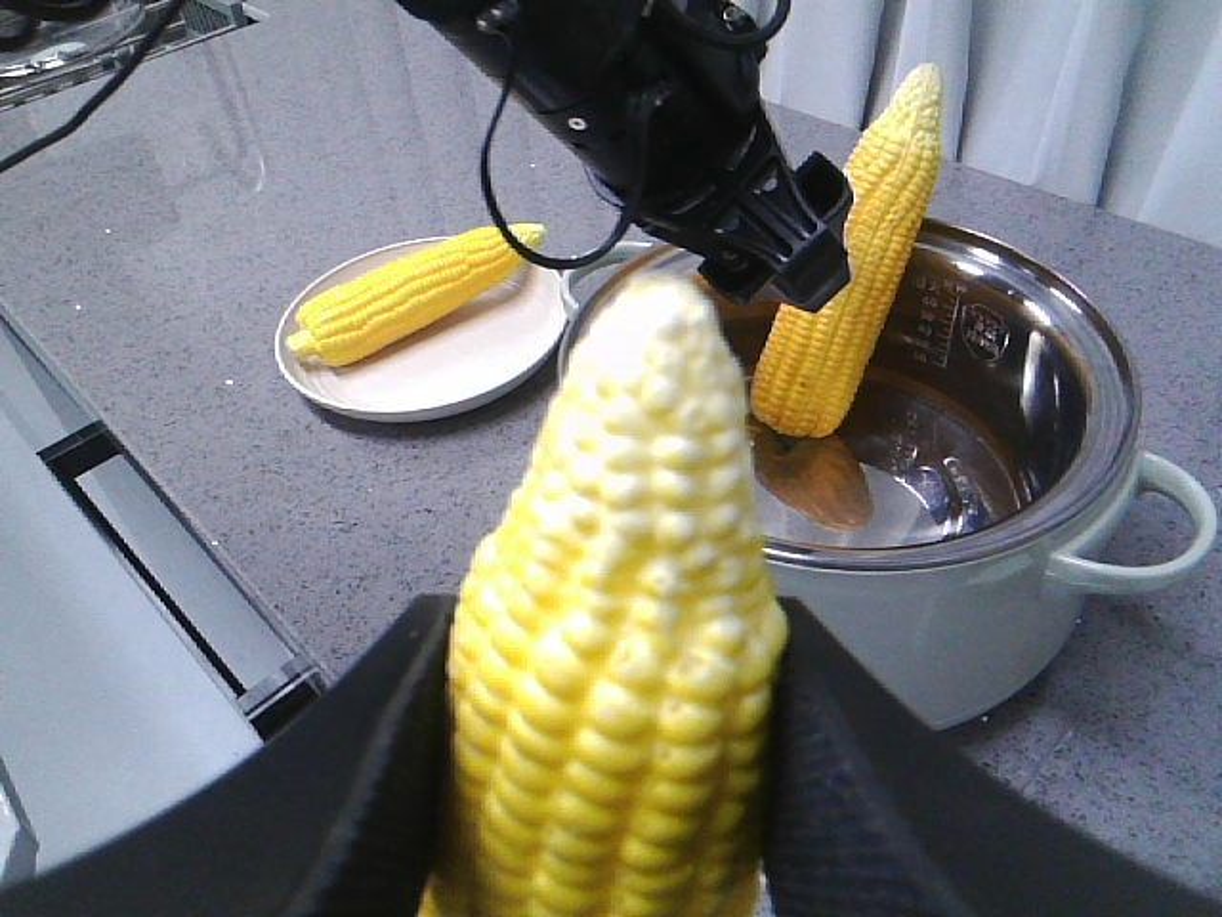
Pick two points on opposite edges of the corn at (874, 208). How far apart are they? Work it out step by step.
Physical size ≈ 18.2 cm
Opposite edges: (785, 432), (931, 66)
Size in the image = √((931 − 785)² + (432 − 66)²) = 394 px
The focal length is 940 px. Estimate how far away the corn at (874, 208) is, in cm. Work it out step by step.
Distance = focal length × physical size ÷ size in the image = 940 × 18.2 ÷ 394 = 43.4 cm
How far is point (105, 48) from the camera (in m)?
1.179
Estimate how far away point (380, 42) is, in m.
1.103
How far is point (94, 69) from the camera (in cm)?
112.7
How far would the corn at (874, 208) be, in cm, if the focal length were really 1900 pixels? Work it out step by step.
Distance = focal length × physical size ÷ size in the image = 1900 × 18.2 ÷ 394 = 87.8 cm
